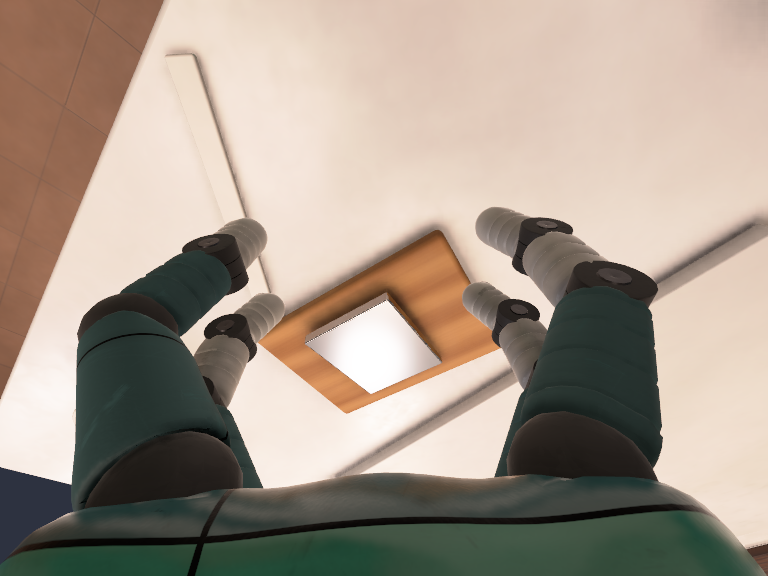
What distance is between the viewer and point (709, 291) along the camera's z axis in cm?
31.4

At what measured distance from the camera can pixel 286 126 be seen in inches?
9.16

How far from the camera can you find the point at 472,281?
32.1 cm

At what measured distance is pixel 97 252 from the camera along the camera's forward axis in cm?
28.4

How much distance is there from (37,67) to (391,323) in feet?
4.535

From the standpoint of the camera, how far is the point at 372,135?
23.9 cm

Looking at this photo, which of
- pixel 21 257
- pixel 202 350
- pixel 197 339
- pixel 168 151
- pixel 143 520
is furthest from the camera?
pixel 21 257

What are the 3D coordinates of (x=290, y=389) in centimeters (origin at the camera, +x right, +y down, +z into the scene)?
(-12.5, 13.6, 40.7)

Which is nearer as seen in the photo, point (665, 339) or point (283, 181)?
point (283, 181)

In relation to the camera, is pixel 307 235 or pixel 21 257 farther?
pixel 21 257

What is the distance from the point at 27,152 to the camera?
102.5cm

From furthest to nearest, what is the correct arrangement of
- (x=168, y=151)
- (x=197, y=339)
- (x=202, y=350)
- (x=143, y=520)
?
(x=197, y=339) → (x=168, y=151) → (x=202, y=350) → (x=143, y=520)

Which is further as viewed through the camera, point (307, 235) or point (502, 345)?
point (307, 235)

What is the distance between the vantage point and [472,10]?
0.654 feet

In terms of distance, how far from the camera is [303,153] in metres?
0.244

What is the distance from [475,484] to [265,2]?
0.272 metres

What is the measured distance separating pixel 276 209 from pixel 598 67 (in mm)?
271

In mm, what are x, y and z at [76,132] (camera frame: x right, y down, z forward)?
(-1012, -512, 998)

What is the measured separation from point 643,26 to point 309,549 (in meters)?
0.328

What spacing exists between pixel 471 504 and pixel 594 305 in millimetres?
52

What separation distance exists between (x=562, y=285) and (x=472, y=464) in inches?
20.40

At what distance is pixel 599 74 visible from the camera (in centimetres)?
22.2

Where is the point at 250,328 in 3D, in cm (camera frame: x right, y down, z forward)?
(-5.5, 1.7, 12.5)
